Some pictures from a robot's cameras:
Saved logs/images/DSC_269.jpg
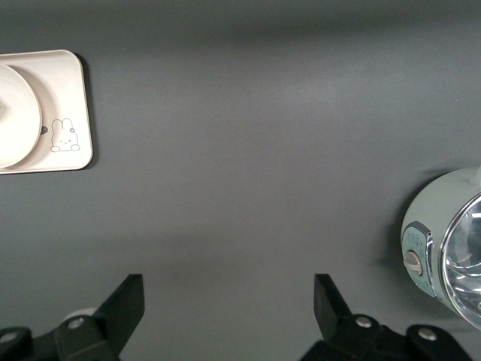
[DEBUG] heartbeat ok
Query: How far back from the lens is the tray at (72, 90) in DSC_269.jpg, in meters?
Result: It's 0.547 metres away.
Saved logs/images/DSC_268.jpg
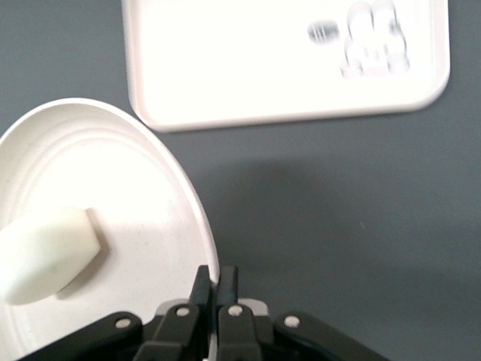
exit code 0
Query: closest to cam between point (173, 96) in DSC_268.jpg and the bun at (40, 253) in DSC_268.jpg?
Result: That's the bun at (40, 253) in DSC_268.jpg.
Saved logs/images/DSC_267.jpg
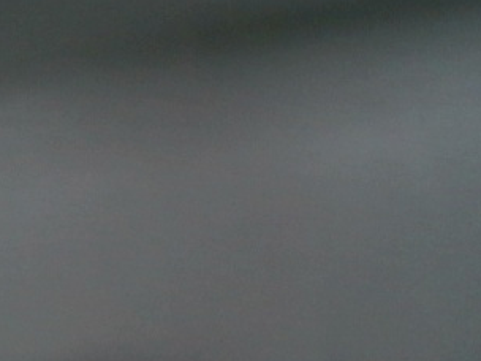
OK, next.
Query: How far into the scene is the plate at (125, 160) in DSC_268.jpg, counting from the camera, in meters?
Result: That's 0.185 metres.
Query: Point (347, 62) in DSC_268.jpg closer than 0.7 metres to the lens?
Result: Yes
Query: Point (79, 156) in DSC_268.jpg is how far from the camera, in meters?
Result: Close to 0.194 metres.
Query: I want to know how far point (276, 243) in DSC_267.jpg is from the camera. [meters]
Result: The camera is 0.537 metres from point (276, 243) in DSC_267.jpg.
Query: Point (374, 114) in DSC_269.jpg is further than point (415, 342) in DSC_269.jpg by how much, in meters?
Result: Estimated 0.430 metres.
